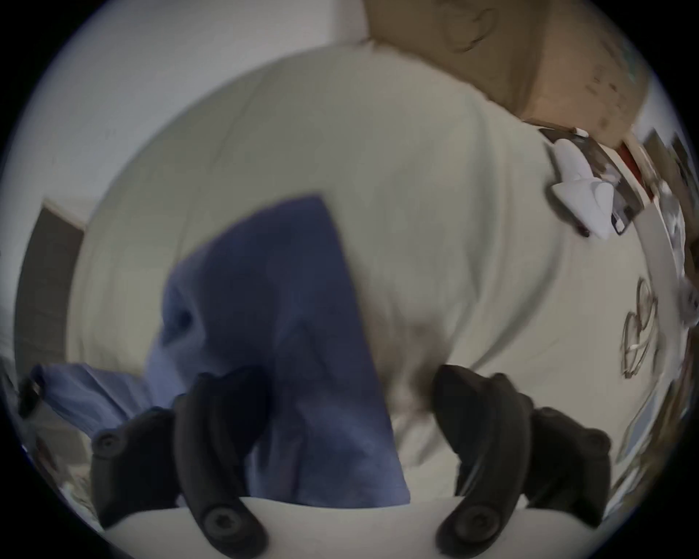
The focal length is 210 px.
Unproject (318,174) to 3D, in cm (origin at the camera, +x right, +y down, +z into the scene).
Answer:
(-2.1, -7.1, 12.7)

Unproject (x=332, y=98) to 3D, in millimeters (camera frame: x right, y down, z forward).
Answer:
(-17, -186, 159)

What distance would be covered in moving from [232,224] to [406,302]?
0.402 ft

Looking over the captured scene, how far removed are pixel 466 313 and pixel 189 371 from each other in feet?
0.549

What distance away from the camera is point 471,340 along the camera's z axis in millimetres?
87

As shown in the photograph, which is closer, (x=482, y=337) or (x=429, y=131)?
(x=482, y=337)

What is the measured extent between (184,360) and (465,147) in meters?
0.250

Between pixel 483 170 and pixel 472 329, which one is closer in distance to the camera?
pixel 472 329

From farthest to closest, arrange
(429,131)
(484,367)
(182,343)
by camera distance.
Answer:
1. (429,131)
2. (182,343)
3. (484,367)

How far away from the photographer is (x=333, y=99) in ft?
0.519

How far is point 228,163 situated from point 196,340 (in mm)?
153

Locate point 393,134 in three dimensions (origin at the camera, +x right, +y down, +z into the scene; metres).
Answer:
(0.034, -0.110, 0.130)

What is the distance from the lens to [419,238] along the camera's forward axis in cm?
10.5

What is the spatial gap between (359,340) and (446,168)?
0.396 ft

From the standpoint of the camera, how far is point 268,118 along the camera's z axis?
6.45 inches

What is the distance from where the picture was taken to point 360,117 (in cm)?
14.2

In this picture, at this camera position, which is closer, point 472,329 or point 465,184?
point 472,329

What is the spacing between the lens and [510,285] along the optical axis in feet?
0.296

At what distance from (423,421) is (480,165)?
163 millimetres

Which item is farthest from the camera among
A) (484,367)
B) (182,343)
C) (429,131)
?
(429,131)

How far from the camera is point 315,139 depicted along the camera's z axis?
0.457ft

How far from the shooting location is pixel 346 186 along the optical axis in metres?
0.120

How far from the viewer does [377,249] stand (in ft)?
0.348
